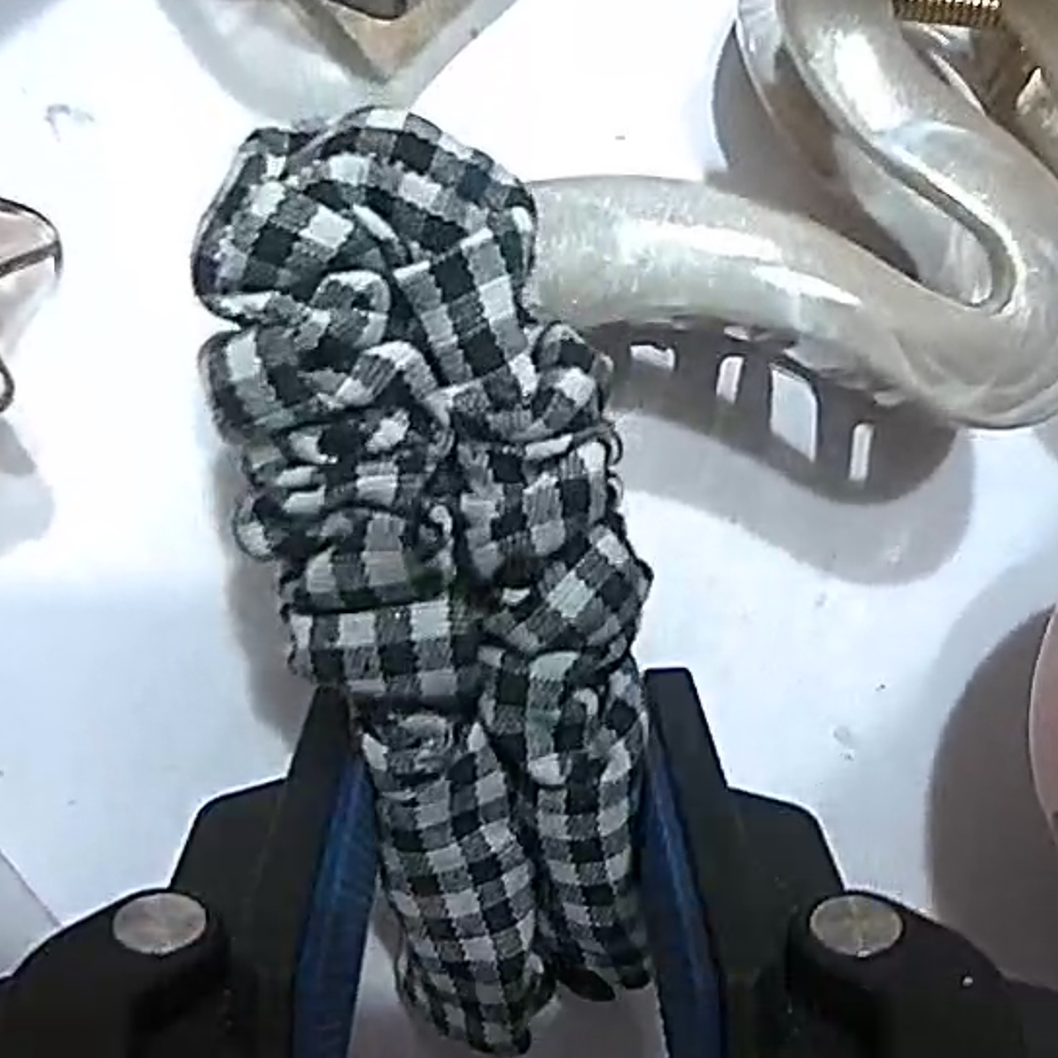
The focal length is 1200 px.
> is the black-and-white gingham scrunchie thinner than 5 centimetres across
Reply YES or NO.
YES
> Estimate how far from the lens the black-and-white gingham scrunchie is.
about 10.4 centimetres
